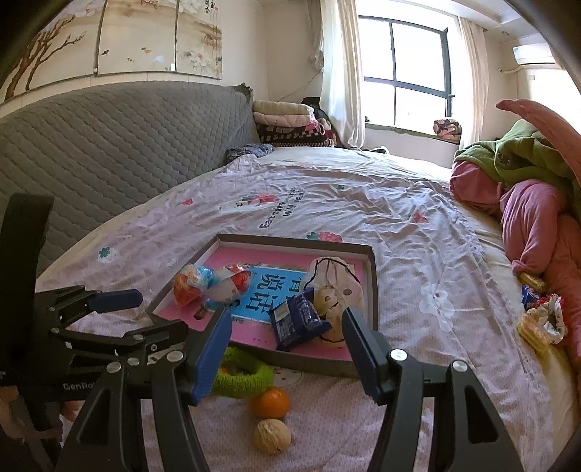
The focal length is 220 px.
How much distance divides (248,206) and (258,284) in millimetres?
319

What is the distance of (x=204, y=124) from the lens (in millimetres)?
1074

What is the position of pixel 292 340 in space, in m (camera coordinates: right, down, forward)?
(0.004, 0.094, 0.231)

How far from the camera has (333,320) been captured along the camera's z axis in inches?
9.60

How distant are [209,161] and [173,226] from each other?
0.796 meters

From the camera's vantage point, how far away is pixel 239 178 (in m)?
0.837

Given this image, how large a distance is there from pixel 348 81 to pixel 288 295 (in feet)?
8.561

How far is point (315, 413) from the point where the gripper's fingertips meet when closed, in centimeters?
12.9

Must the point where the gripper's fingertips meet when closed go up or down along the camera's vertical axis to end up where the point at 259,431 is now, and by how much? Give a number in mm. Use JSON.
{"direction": "down", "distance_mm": 117}

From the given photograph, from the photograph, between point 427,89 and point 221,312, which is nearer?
point 221,312

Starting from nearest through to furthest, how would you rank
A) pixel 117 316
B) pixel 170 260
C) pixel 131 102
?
pixel 117 316
pixel 170 260
pixel 131 102

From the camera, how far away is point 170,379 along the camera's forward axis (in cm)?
6.1

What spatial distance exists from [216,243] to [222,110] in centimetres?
125.8

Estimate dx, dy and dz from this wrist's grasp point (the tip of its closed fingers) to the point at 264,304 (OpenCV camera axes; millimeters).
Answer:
(-35, 35, 181)

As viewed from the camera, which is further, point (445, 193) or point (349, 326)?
point (445, 193)

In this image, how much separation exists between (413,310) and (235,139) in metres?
1.522

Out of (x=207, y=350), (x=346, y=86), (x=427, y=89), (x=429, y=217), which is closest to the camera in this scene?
(x=207, y=350)

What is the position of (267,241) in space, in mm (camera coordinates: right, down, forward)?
(-41, -23, 422)

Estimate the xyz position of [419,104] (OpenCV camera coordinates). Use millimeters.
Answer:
(1928, -2203, 2302)

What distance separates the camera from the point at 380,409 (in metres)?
0.172

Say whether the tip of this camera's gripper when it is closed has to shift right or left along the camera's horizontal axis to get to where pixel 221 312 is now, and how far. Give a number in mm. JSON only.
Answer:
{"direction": "left", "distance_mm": 36}

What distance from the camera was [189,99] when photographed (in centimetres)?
93.8

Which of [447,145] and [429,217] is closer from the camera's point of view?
[429,217]

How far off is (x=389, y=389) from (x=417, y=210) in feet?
1.943

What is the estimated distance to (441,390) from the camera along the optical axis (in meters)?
0.058

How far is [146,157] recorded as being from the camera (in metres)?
0.751

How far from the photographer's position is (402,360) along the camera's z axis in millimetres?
70
